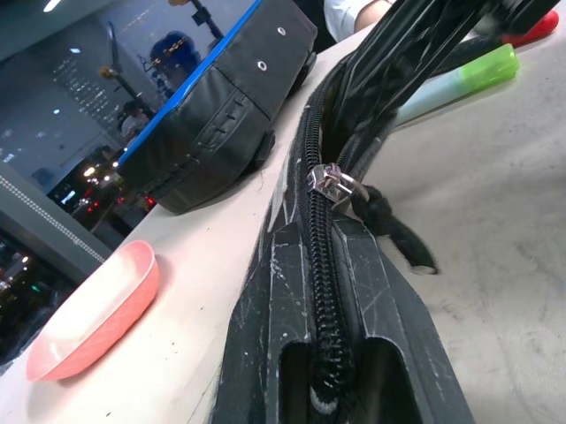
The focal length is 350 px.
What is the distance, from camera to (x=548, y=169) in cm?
16.7

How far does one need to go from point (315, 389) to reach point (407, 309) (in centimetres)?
2.1

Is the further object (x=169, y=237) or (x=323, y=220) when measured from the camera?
(x=169, y=237)

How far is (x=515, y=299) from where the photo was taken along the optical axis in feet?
0.43

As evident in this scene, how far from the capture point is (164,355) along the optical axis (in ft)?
0.82

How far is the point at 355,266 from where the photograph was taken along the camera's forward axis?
0.07m

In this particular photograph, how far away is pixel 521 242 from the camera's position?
0.15 metres

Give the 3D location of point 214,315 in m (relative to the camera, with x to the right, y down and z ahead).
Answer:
(-0.050, 0.074, 0.252)

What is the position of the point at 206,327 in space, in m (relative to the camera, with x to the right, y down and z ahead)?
(-0.054, 0.081, 0.247)

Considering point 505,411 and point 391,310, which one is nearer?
point 391,310

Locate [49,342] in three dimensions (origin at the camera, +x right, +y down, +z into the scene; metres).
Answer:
(-0.227, 0.125, 0.336)

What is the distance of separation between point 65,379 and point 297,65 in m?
0.45

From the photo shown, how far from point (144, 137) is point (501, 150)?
323mm

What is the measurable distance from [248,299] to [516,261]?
12.7 cm

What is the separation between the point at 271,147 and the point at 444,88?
0.20m

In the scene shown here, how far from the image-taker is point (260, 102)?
1.329 feet

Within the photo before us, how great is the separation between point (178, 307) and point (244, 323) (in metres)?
0.25

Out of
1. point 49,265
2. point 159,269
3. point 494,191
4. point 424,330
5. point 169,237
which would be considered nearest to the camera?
point 424,330

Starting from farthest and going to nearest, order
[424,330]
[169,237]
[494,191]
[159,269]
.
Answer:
1. [169,237]
2. [159,269]
3. [494,191]
4. [424,330]

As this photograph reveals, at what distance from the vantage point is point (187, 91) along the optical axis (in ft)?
1.15

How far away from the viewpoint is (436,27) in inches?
4.42

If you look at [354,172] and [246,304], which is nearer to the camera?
[246,304]

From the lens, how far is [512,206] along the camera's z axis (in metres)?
0.16
